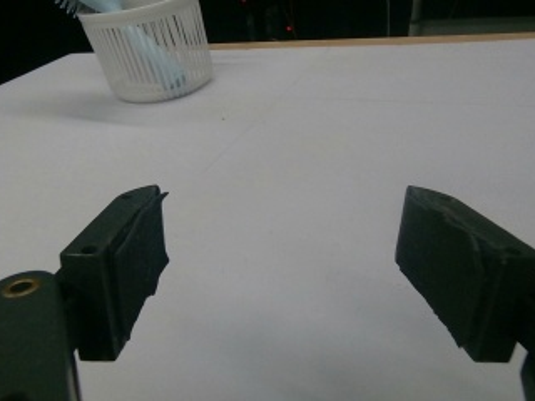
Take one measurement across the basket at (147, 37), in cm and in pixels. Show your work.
True span ≈ 11.6 cm
Opposite edges: (98, 60), (205, 37)
Apparent span = sqrt((205 - 98)^2 + (60 - 37)^2) = 109 px
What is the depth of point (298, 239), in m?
0.197
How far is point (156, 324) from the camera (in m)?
0.169
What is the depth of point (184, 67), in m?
0.377
